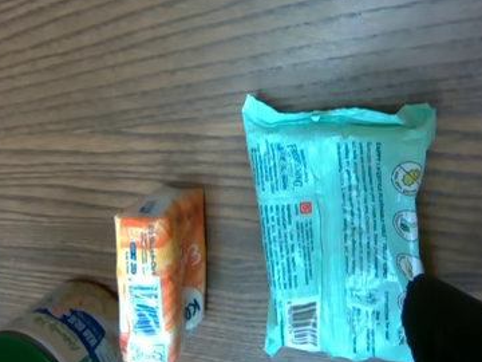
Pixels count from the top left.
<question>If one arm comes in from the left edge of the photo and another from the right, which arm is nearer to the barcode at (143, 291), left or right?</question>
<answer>left</answer>
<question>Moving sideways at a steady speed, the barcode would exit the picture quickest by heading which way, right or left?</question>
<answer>left</answer>
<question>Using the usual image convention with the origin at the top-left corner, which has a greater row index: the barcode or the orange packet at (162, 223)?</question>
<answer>the barcode</answer>
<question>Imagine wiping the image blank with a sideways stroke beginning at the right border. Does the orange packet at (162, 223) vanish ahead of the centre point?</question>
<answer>no</answer>
